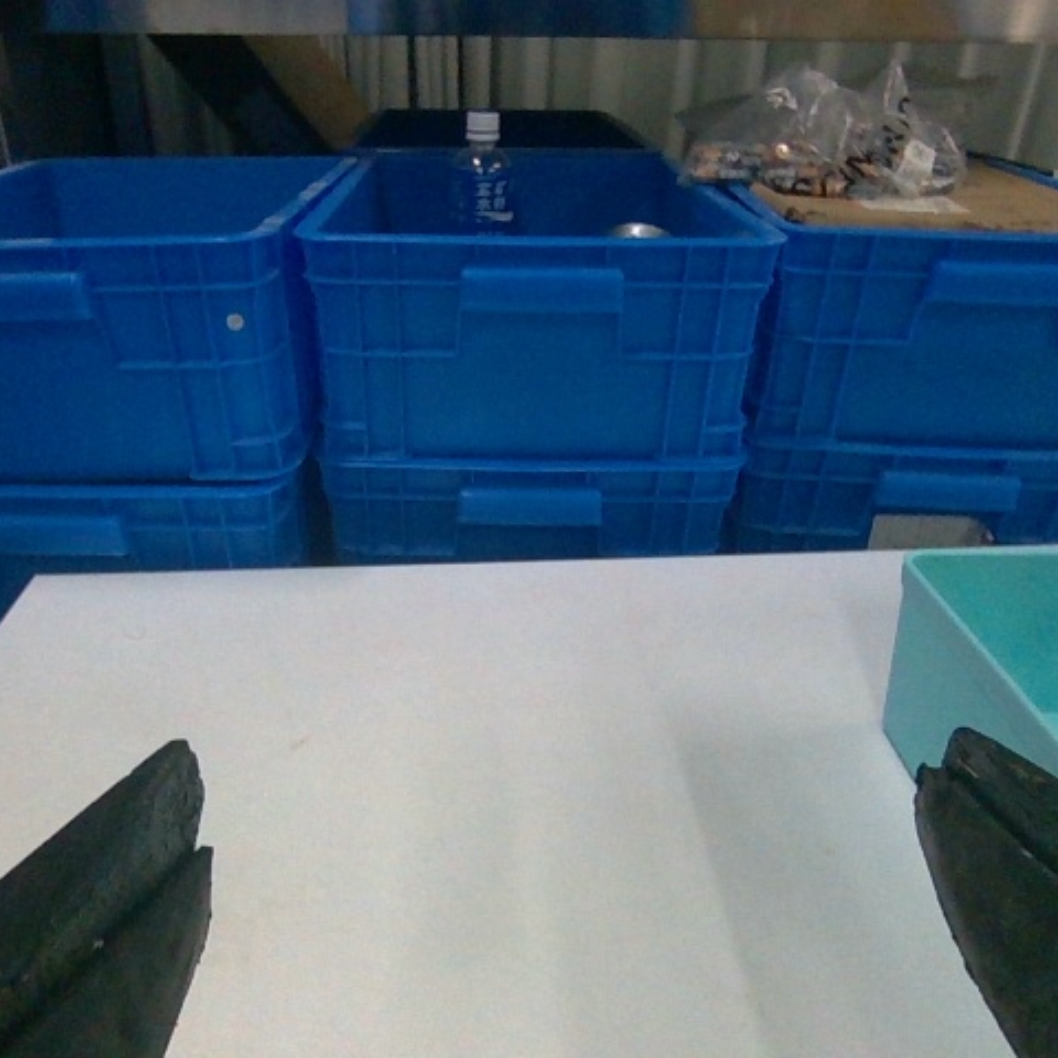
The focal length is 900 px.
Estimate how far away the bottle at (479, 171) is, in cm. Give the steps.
Real size ≈ 5.5 cm
Opposite edges: (452, 171), (510, 171)
Size in the image = 510 - 452 = 58 px
Distance from the camera = focal length * real size / size in the image = 900 * 5.5 / 58 = 85.3 cm
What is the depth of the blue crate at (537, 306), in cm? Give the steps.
Real size ≈ 28.9 cm
Opposite edges: (318, 306), (757, 306)
Size in the image = 757 - 318 = 439 px
Distance from the camera = focal length * real size / size in the image = 900 * 28.9 / 439 = 59.2 cm
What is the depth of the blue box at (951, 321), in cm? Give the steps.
Real size ≈ 15.8 cm
Opposite edges: (939, 446), (961, 231)
Size in the image = sqrt((961 - 939)^2 + (446 - 231)^2) = 216 px
Distance from the camera = focal length * real size / size in the image = 900 * 15.8 / 216 = 65.8 cm
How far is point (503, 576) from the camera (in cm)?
60.5
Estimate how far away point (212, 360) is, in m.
0.555
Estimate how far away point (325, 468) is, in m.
0.644
